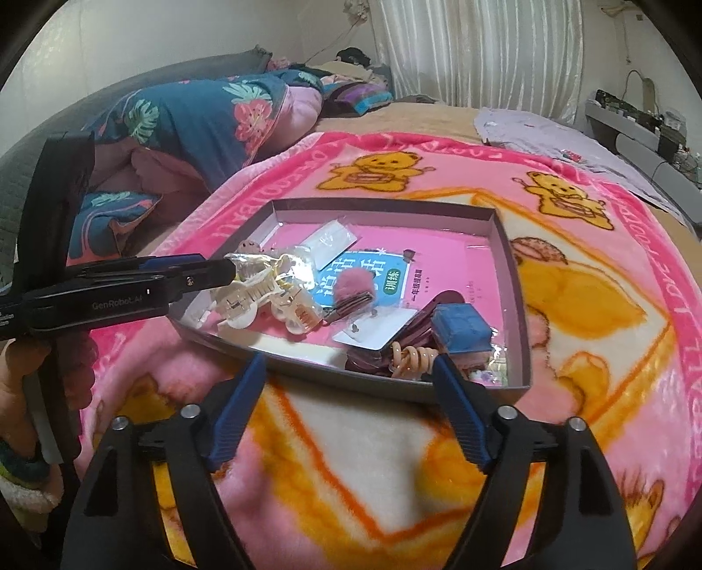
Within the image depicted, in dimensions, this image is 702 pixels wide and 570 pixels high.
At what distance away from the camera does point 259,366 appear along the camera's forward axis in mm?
102

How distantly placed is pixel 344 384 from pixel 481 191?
1.248 feet

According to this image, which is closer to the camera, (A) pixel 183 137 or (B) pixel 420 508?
(B) pixel 420 508

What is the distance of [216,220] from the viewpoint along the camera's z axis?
0.435 m

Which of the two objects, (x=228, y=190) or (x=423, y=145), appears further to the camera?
(x=423, y=145)

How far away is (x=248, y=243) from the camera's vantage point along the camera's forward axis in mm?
318

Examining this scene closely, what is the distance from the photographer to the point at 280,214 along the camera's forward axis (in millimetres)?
373

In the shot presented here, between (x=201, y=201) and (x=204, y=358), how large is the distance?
1.627 feet

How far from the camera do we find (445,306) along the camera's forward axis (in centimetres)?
18.4

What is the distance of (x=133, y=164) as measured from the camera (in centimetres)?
44.3

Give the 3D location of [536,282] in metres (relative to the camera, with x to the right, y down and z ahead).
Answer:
(0.199, -0.006, 0.235)

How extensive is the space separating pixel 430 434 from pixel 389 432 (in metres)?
0.028

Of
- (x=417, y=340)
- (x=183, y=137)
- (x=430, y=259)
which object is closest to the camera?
(x=417, y=340)

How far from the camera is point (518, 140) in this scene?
572 millimetres

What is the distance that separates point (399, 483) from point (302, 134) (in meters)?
0.932

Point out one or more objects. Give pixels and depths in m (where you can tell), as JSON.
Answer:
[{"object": "blue box", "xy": [461, 329], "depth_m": 0.158}, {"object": "coiled hair tie", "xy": [410, 358]}]

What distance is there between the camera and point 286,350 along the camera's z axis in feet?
0.712

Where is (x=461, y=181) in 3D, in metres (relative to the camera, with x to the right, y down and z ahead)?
(0.200, -0.188, 0.418)
